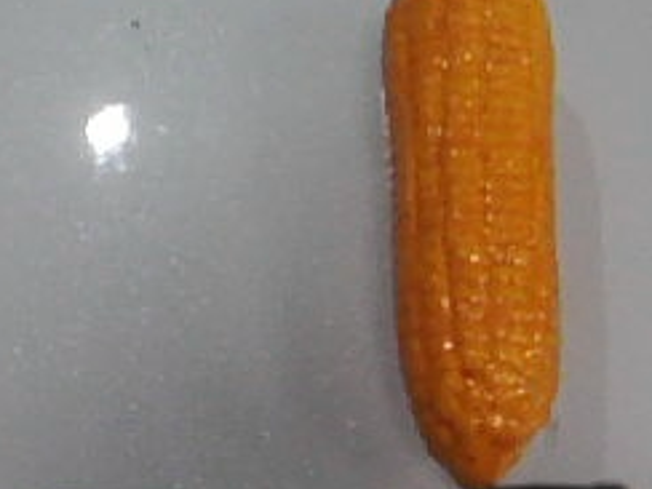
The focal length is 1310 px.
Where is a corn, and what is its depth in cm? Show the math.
Pixel: (468, 62)
Opposite edges: (397, 225), (554, 221)
Span in pixels = √((554 - 397)² + (225 - 221)²) = 157 px
Physical span ≈ 3.7 cm
Distance from the camera = focal length × physical span / span in pixels = 1310 × 3.7 / 157 = 30.9 cm
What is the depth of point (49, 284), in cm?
35.1
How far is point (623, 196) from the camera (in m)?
0.346
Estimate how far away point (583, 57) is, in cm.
36.4
